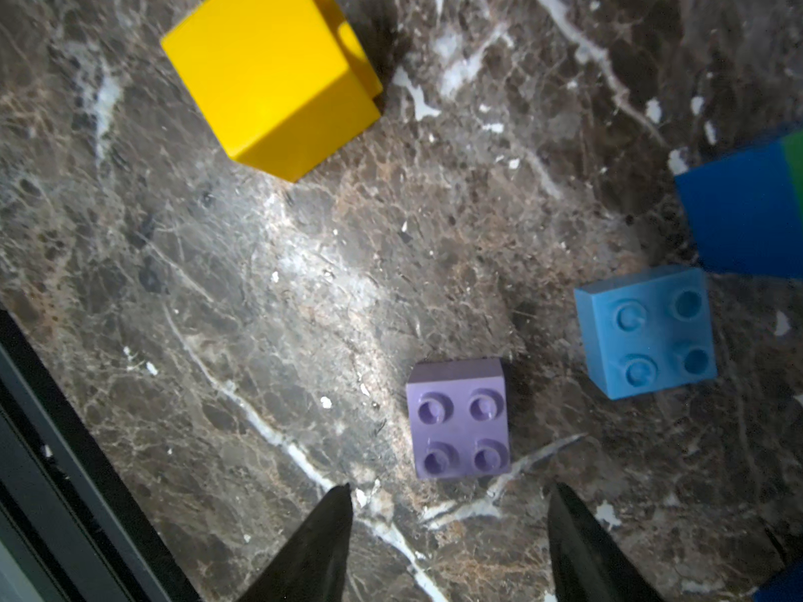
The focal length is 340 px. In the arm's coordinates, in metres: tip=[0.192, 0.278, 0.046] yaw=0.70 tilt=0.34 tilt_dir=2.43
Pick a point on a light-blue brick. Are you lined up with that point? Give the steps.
Light-blue brick: pixel (644, 314)
Where the gripper would land: (448, 471)
Error right in the image ≈ 0.056 m
Error up in the image ≈ 0.050 m
Image right, in the arm's axes = (cos(yaw), sin(yaw)) = (cos(0.70), sin(0.70)) = (0.765, 0.644)
Image up, in the arm's axes = (-sin(yaw), cos(yaw)) = (-0.644, 0.765)
Move = error right × image right + error up × image up = 0.056 × (0.765, 0.644) + 0.050 × (-0.644, 0.765) = (0.011, 0.074) m
New position = tip + move = (0.192, 0.278) + (0.011, 0.074) = (0.203, 0.352) m
Length of the move = √(0.011² + 0.074²) = 0.075 m
Lined up (within 0.02 m)? 0.075 ≥ 0.02, so no
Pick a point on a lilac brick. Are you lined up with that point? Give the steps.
Lilac brick: pixel (456, 392)
Where the gripper would land: (448, 471)
Error right in the image ≈ 0.002 m
Error up in the image ≈ 0.024 m
Image right, in the arm's axes = (cos(yaw), sin(yaw)) = (cos(0.70), sin(0.70)) = (0.765, 0.644)
Image up, in the arm's axes = (-sin(yaw), cos(yaw)) = (-0.644, 0.765)
Move = error right × image right + error up × image up = 0.002 × (0.765, 0.644) + 0.024 × (-0.644, 0.765) = (-0.014, 0.020) m
New position = tip + move = (0.192, 0.278) + (-0.014, 0.020) = (0.178, 0.298) m
Length of the move = √((-0.014)² + 0.020²) = 0.024 m
Lined up (within 0.02 m)? 0.024 ≥ 0.02, so no
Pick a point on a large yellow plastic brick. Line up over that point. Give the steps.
Large yellow plastic brick: pixel (272, 65)
Where the gripper would land: (448, 471)
Error right in the image ≈ -0.046 m
Error up in the image ≈ 0.109 m
Image right, in the arm's axes = (cos(yaw), sin(yaw)) = (cos(0.70), sin(0.70)) = (0.765, 0.644)
Image up, in the arm's axes = (-sin(yaw), cos(yaw)) = (-0.644, 0.765)
Move = error right × image right + error up × image up = -0.046 × (0.765, 0.644) + 0.109 × (-0.644, 0.765) = (-0.105, 0.054) m
New position = tip + move = (0.192, 0.278) + (-0.105, 0.054) = (0.087, 0.332) m
Length of the move = √((-0.105)² + 0.054²) = 0.118 m
Lined up before the move (within 0.02 m)? 0.118 ≥ 0.02, so no
